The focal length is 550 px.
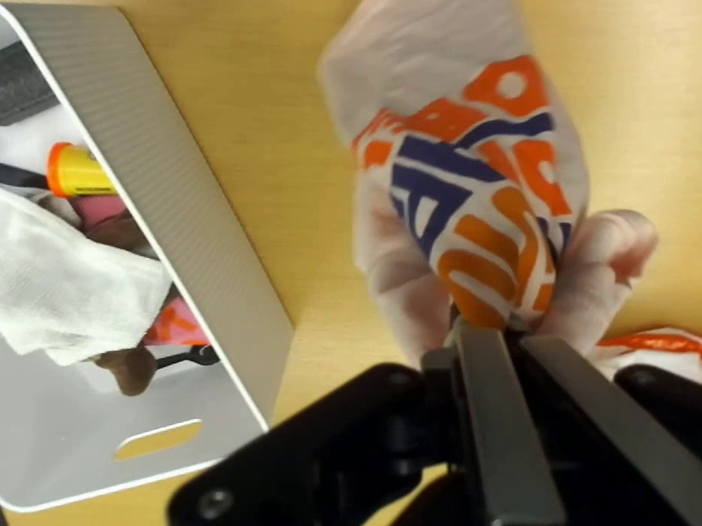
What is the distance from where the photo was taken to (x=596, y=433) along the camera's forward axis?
3.47 inches

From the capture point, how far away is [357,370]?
63.1cm

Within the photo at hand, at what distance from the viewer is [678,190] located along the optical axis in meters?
0.492

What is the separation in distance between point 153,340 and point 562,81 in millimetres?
457

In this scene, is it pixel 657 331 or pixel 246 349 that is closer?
pixel 246 349

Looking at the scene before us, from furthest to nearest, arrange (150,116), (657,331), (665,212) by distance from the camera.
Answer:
(657,331) → (665,212) → (150,116)

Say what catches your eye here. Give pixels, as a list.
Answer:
- shirt (454, 154)

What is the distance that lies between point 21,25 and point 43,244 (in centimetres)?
20.8

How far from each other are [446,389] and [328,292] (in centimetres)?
47.3

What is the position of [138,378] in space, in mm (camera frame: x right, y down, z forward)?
(-224, 123, 600)

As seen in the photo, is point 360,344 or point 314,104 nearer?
point 314,104

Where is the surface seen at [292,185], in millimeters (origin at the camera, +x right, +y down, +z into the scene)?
(-56, -75, 537)

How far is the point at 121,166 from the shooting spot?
1.271 feet

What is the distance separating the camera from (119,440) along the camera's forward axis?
2.014ft

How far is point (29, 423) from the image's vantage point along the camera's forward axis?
0.594 m

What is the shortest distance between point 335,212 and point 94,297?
0.230 metres

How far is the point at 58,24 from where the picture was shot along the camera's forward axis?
38.1cm

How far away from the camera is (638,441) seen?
0.083 metres
